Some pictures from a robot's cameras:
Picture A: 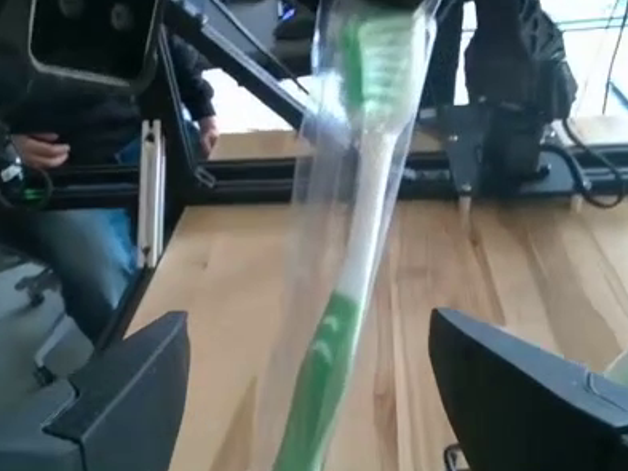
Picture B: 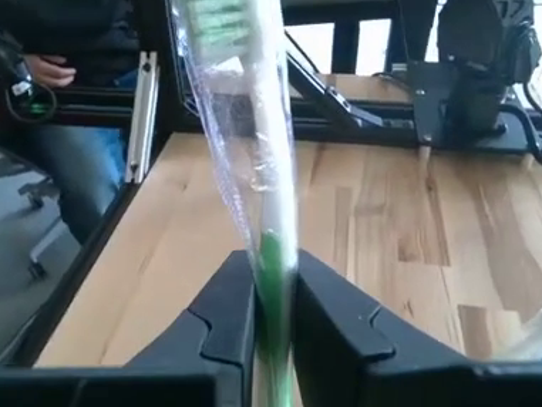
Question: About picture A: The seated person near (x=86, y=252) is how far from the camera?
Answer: 943mm

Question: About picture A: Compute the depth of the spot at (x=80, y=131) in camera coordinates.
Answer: 1087mm

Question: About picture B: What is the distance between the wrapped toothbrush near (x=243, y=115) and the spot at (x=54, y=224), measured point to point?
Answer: 1626mm

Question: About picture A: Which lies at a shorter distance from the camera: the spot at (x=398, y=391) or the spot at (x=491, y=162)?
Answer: the spot at (x=398, y=391)

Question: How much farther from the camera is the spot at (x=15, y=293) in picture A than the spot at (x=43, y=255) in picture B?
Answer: 233mm

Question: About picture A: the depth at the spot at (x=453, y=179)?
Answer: 547mm

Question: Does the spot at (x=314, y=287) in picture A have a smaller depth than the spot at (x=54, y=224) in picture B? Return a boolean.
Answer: true

